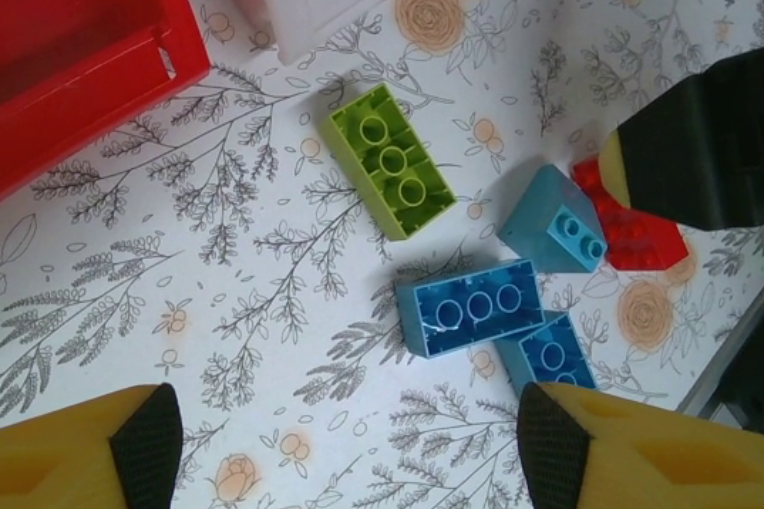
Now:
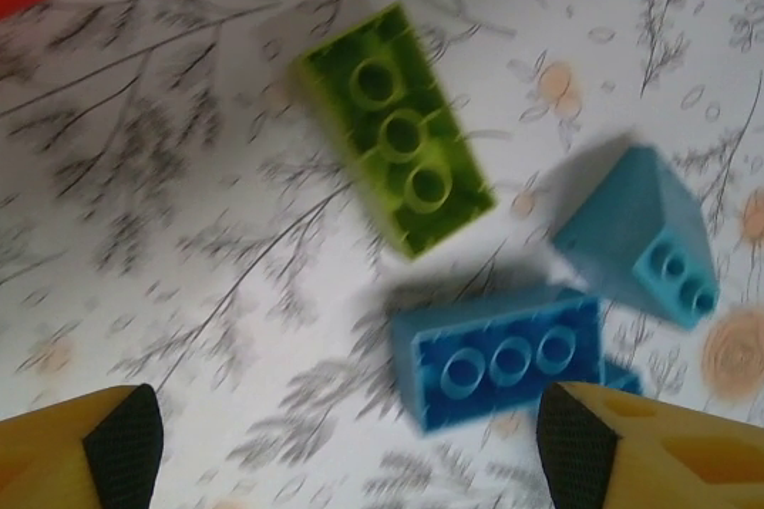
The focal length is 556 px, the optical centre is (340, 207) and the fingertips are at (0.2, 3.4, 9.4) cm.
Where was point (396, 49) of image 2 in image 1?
[383, 110]
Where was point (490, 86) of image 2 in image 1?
[443, 134]
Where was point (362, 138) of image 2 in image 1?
[368, 164]
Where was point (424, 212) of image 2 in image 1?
[410, 210]
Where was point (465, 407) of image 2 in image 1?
[453, 340]
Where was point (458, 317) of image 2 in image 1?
[441, 279]
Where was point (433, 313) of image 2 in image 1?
[424, 280]
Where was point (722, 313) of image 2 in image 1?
[625, 281]
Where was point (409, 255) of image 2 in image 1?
[403, 237]
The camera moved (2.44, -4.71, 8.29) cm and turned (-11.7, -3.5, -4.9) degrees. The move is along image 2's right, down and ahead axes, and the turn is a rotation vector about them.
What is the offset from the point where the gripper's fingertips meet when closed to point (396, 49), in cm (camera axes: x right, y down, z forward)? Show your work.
Same point in image 1: (383, 110)
Lens distortion: small
With the camera's turn undone = (383, 110) rotated by (11.7, 3.5, 4.9) degrees = (435, -8)
Shift in y = -8 - 49 = -57 px
Pixels from centre = -8 - 207 = -215 px
Depth = (focal length · move down - pixels from centre · move ahead) / shift = (556 · (-4.71) - (-215) · 8.29) / (-57) = (-2618.76 - (-1782.35)) / (-57) = -836.41 / (-57) = 14.7 cm
Right of the camera = (x - centre x) · depth / focal length = (396 - 340) · 14.7 / 556 = 1.5 cm
Down from the camera = (y - centre y) · depth / focal length = (49 - 207) · 14.7 / 556 = -4.2 cm
From the fingertips = (right, down, depth) - fingertips = (1.5, -4.2, 14.7) - (0.2, 3.4, 9.4) = (1.3, -7.6, 5.3) cm
Is that point where the fingertips would close? no
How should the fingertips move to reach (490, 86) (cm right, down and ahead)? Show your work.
Same point in image 1: (443, 134)
Lens distortion: small
With the camera's turn undone = (443, 134) rotated by (11.7, 3.5, 4.9) degrees = (496, 23)
Shift in y = 23 - 86 = -63 px
Pixels from centre = 23 - 207 = -184 px
Depth = (focal length · move down - pixels from centre · move ahead) / shift = (556 · (-4.71) - (-184) · 8.29) / (-63) = (-2618.76 - (-1525.36)) / (-63) = -1093.4 / (-63) = 17.4 cm
Right of the camera = (x - centre x) · depth / focal length = (490 - 340) · 17.4 / 556 = 4.7 cm
Down from the camera = (y - centre y) · depth / focal length = (86 - 207) · 17.4 / 556 = -3.8 cm
From the fingertips = (right, down, depth) - fingertips = (4.7, -3.8, 17.4) - (0.2, 3.4, 9.4) = (4.5, -7.2, 8.0) cm
Is that point where the fingertips would close? no
